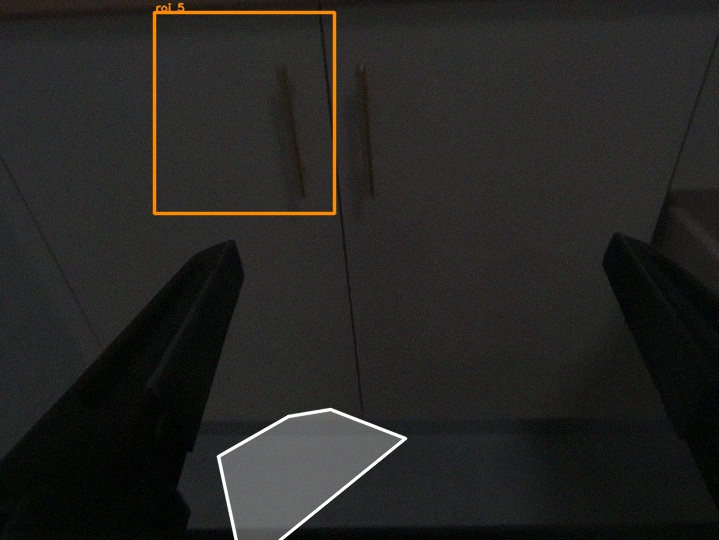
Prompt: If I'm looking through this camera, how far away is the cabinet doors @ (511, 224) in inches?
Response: Seen from the camera, the cabinet doors @ (511, 224) lies at a depth of 24.4 inches.

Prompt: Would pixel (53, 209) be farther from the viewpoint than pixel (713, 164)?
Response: yes

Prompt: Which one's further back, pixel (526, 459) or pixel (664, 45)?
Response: Between pixel (526, 459) and pixel (664, 45), the more distant from the lens is pixel (526, 459).

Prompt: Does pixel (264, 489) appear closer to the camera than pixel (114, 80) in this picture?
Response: no

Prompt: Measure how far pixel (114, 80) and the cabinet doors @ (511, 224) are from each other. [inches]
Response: The actual distance between pixel (114, 80) and the cabinet doors @ (511, 224) is close to 19.0 inches.

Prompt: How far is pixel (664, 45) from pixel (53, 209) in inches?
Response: The segment joining pixel (664, 45) and pixel (53, 209) has a length of 28.7 inches.

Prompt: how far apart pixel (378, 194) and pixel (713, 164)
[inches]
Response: Straight-line distance, pixel (378, 194) to pixel (713, 164): 15.8 inches.

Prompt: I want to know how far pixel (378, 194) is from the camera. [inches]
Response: Pixel (378, 194) sits 23.8 inches from the camera.

